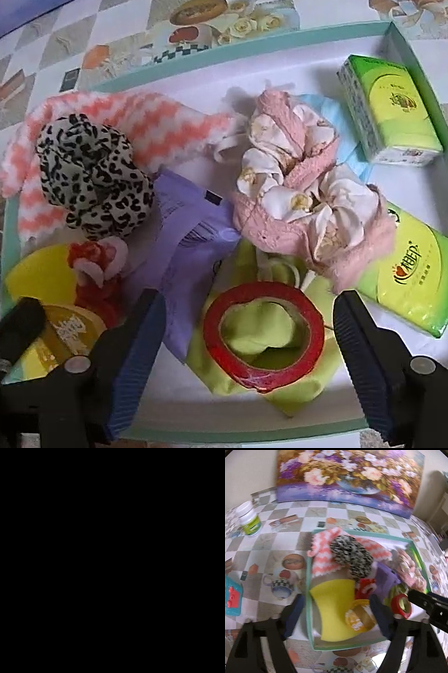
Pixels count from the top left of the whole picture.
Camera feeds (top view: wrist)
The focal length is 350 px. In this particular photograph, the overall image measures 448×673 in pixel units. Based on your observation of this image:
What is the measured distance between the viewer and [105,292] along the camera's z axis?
18.0 centimetres

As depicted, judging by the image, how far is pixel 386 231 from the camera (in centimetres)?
13.3

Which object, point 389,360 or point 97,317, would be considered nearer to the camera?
point 389,360

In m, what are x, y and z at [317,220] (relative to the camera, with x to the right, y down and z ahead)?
(0.037, -0.001, 0.139)

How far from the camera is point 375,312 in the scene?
173mm

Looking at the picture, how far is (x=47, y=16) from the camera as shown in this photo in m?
0.348

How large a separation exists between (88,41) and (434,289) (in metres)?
0.356

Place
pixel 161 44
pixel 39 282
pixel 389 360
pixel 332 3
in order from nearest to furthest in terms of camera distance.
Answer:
1. pixel 389 360
2. pixel 39 282
3. pixel 332 3
4. pixel 161 44

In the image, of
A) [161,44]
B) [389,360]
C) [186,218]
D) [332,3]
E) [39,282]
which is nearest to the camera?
[389,360]

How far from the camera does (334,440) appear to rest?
161 mm

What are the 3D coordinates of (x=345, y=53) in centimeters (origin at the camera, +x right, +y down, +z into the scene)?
(8.5, -12.0, 21.6)

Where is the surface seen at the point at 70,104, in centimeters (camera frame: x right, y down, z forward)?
(-10.6, -8.0, 21.5)

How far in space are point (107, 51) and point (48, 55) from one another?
91 millimetres

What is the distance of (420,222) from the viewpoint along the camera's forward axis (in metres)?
0.154

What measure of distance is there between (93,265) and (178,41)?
20.0cm

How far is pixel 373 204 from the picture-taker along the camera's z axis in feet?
0.458

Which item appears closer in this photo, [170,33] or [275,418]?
[275,418]

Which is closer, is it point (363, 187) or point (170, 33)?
point (363, 187)

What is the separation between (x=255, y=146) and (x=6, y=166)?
0.177 meters

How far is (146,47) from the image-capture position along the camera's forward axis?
273 millimetres

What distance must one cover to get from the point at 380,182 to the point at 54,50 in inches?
13.53

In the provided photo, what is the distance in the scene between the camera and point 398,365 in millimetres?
72

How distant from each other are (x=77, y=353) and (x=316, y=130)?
0.159 meters
